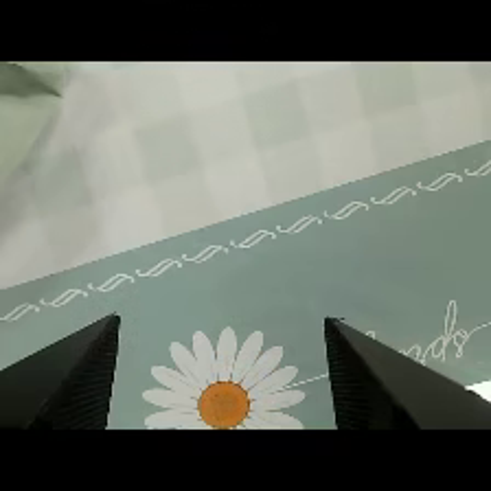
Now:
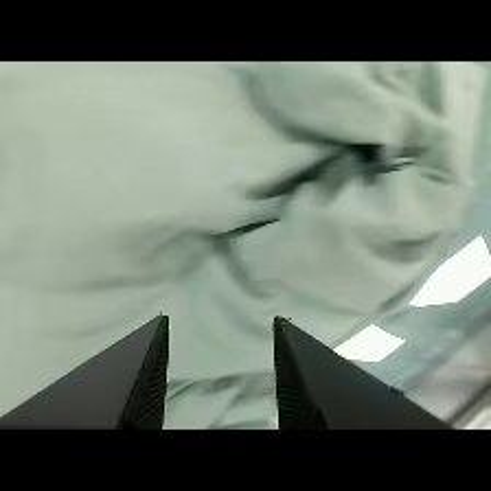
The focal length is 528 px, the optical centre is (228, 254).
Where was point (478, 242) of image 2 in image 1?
out of view
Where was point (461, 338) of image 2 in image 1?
out of view
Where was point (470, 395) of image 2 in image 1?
out of view
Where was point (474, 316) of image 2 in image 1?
out of view
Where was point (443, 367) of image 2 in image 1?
out of view
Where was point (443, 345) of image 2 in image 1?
out of view
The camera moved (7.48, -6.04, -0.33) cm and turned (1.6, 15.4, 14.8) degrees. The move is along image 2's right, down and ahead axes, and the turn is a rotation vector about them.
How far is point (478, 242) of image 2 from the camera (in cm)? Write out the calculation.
Match in image 1: out of view, so can't triangulate
Estimated depth ≈ 51.7 cm
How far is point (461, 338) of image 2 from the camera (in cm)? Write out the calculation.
Match in image 1: out of view, so can't triangulate
Estimated depth ≈ 51.7 cm
